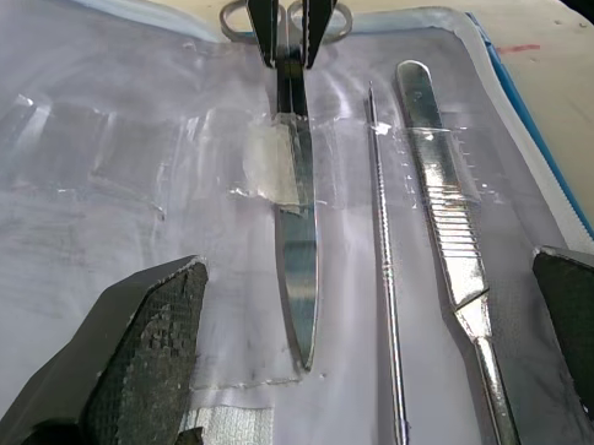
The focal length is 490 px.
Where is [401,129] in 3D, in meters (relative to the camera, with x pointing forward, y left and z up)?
(0.133, -0.029, 0.026)

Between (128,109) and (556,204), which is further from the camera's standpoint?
(128,109)

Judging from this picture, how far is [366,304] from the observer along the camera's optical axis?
97mm

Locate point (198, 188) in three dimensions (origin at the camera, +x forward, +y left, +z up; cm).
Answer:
(11.9, 2.4, 0.8)

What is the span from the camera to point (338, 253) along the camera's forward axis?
10.5 centimetres

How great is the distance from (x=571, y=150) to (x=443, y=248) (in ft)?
0.168

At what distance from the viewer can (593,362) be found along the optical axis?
0.242 feet

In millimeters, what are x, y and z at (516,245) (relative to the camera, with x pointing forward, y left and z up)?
(103, -48, -5)

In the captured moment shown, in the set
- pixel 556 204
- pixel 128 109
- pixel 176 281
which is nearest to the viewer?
pixel 176 281

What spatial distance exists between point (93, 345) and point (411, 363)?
5.5cm

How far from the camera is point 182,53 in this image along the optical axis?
16.3 cm

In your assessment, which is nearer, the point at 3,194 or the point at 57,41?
the point at 3,194

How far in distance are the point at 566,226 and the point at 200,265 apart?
0.079 meters

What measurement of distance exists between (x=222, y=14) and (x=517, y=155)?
0.125m

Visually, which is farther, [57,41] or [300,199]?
[57,41]

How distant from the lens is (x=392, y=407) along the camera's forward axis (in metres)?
0.084

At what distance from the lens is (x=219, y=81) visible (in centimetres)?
15.1

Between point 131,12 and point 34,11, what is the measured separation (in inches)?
1.31

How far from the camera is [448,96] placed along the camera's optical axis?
143 mm

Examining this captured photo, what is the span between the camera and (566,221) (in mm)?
105

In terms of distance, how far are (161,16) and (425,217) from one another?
0.126m

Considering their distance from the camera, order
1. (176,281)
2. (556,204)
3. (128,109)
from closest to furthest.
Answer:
(176,281) → (556,204) → (128,109)

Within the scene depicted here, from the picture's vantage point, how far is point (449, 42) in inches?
6.41
